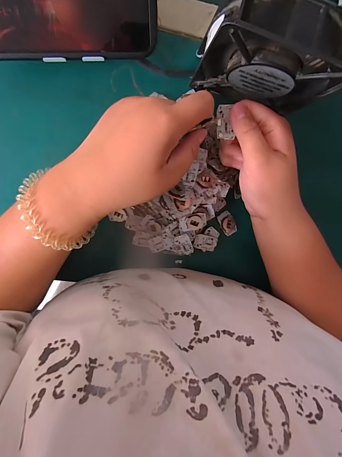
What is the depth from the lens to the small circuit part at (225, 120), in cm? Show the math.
Edges: (224, 104), (225, 140)
Physical span across the line of sight ≈ 3.2 cm
Span in the image = √((225 - 224)² + (140 - 104)²) = 36 px
Focal length ≈ 240 px
Depth = focal length · physical span / span in the image = 240 · 3.2 / 36 = 21.3 cm
